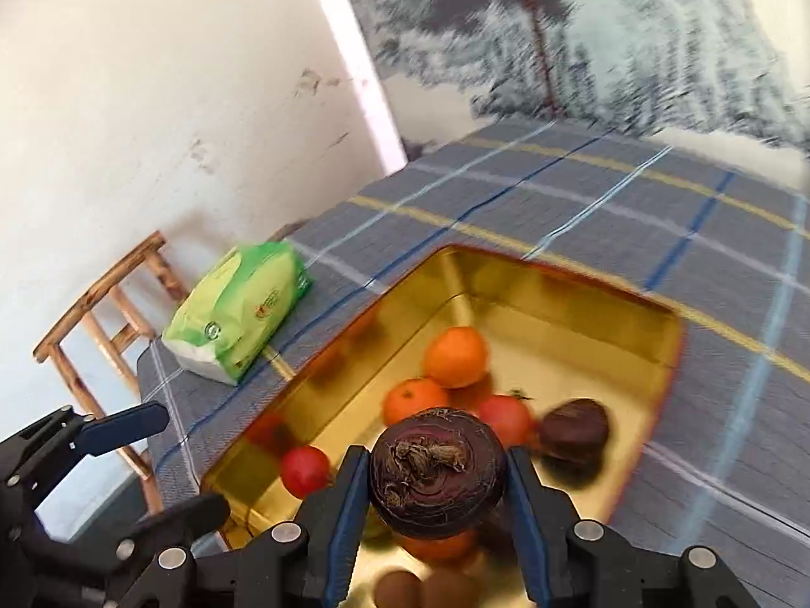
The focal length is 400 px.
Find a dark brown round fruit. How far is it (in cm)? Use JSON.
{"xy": [439, 462], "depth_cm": 10.8}
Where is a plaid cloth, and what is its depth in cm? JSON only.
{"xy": [766, 405], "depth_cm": 17.9}
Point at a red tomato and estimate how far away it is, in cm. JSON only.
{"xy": [304, 465], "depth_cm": 20.6}
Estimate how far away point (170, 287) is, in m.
0.679
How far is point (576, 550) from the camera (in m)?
0.072
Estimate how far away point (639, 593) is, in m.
0.056
